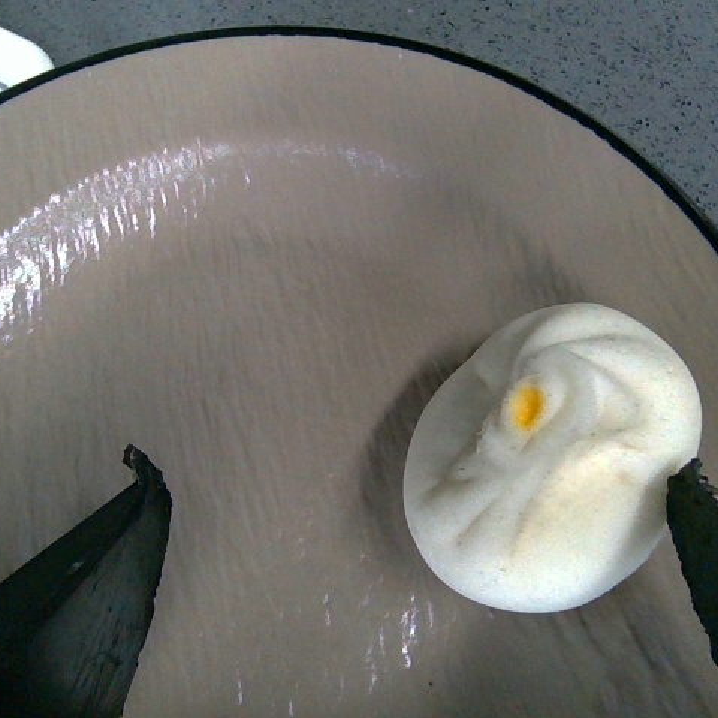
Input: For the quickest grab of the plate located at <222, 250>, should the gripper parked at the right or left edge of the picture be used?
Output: Left
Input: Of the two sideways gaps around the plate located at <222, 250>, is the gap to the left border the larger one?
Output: No
